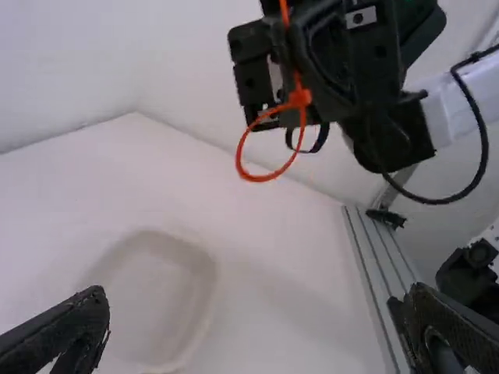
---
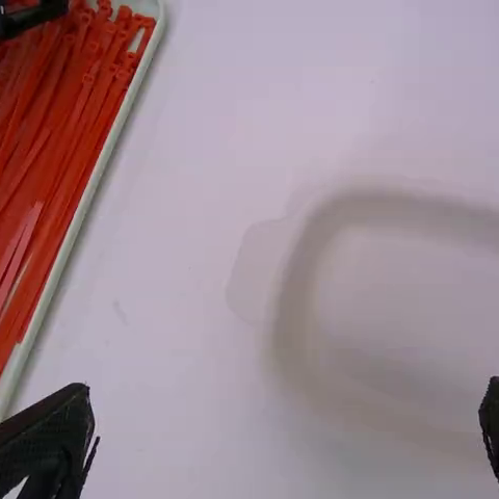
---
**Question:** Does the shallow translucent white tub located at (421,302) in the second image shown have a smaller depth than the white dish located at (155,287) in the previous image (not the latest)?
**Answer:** yes

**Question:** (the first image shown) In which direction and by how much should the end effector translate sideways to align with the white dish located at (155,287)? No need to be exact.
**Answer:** left: 127 mm

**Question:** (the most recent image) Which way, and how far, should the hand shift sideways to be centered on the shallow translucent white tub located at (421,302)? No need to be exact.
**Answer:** right: 82 mm

